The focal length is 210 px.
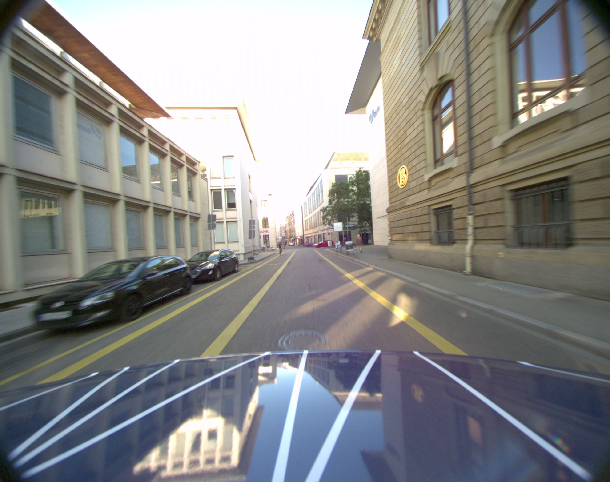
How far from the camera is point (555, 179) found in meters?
4.87

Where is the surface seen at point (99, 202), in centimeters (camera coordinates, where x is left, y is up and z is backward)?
(919, 181, -951)

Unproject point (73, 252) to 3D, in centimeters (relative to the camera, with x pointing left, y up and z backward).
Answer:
(893, -36, -823)

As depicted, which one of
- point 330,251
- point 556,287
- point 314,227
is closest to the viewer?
point 556,287

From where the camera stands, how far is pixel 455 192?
25.4ft

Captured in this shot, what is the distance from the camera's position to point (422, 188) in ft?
32.9

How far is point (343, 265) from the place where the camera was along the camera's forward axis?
1377cm

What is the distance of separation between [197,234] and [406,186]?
15959 mm

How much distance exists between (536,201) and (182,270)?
1100 centimetres

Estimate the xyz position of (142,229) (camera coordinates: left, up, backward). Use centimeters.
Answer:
(912, 80, -1194)

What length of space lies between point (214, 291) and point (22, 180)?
6.76m

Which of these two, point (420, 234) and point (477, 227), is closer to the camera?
point (477, 227)

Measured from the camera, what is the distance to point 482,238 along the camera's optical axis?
6.80 meters

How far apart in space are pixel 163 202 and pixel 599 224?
1790cm

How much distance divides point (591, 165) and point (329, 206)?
37079 mm

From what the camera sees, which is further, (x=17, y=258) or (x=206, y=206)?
(x=206, y=206)

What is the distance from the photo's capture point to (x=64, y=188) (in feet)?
25.8

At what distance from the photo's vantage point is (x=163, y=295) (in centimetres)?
604

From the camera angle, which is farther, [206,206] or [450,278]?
[206,206]

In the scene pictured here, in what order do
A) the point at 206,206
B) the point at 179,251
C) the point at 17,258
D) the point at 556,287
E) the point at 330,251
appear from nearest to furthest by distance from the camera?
the point at 556,287 < the point at 17,258 < the point at 179,251 < the point at 206,206 < the point at 330,251

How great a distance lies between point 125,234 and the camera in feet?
34.9

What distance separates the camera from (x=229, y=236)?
837 inches

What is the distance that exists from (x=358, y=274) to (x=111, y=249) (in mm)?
11545
